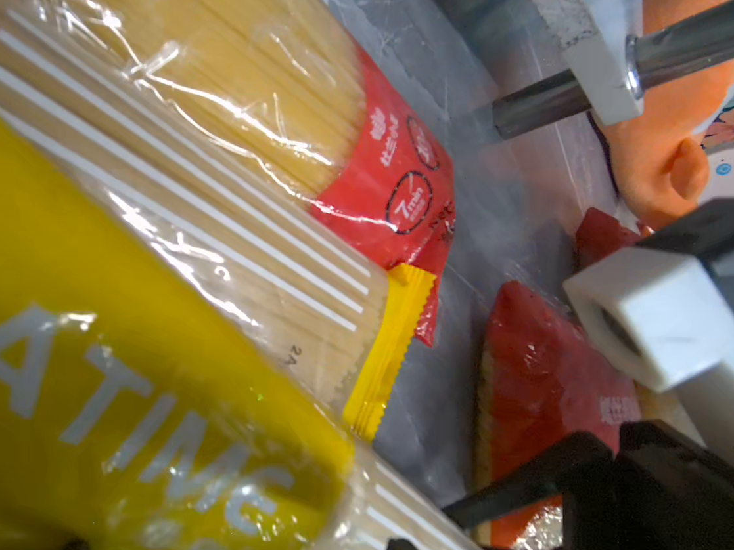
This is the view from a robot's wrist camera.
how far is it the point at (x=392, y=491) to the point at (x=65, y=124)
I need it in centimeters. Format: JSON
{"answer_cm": 11.5}
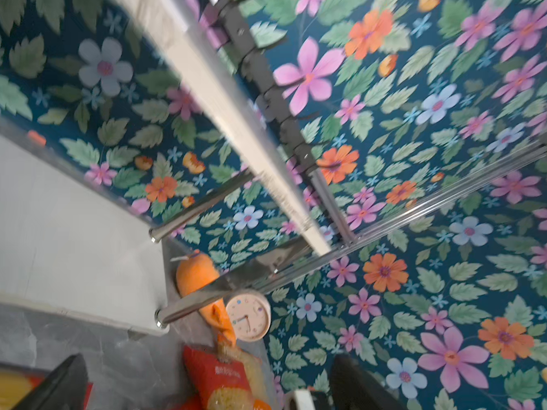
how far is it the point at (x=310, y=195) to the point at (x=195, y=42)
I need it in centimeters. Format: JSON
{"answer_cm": 67.9}
